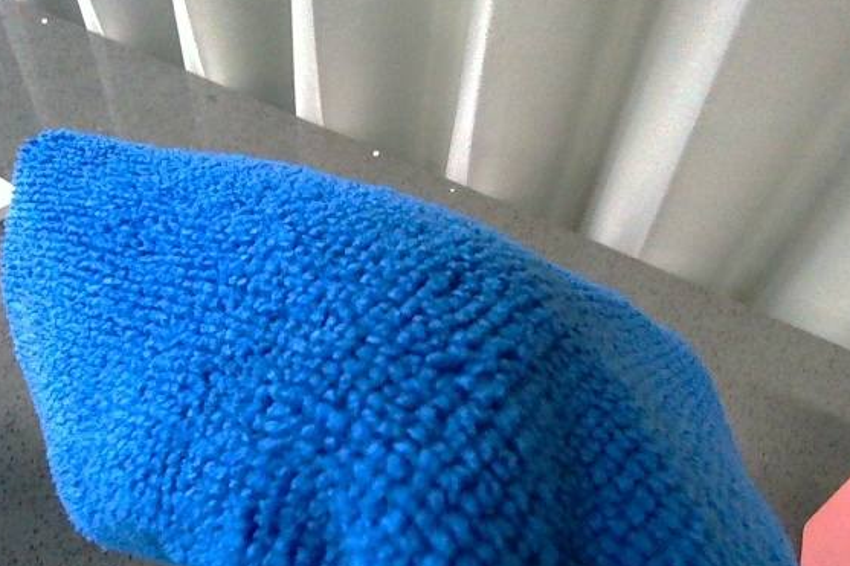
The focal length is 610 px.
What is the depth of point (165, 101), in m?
0.593
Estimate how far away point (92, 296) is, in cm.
8.7
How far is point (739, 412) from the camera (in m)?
0.390
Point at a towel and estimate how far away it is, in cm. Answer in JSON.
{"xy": [394, 453], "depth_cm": 6.2}
